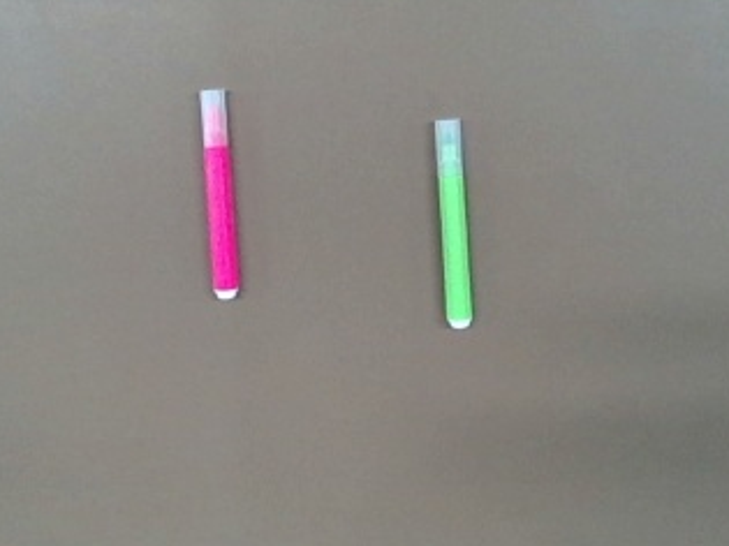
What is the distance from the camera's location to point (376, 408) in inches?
23.60

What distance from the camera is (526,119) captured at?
0.569 metres

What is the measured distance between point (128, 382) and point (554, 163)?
12.28 inches

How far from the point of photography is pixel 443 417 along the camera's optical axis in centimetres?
60.2

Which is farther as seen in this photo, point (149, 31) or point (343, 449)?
point (343, 449)

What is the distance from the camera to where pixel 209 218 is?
1.878 feet

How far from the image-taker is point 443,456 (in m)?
0.607

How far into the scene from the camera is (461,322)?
58.7 cm

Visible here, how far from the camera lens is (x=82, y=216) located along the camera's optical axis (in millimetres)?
570

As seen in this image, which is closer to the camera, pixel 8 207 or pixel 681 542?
pixel 8 207

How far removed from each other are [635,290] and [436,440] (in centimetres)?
16.1

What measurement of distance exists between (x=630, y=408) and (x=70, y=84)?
0.419 meters

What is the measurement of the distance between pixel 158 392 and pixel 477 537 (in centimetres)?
23.7

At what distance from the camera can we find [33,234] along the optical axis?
571 millimetres

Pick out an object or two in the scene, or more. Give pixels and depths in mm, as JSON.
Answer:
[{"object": "magenta pen", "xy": [218, 195], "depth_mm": 568}, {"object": "lime green pen", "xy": [457, 225], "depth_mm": 575}]

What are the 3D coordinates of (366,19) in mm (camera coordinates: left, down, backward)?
(-1, -157, -555)

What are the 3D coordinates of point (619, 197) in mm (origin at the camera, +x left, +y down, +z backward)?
(-159, -48, -580)
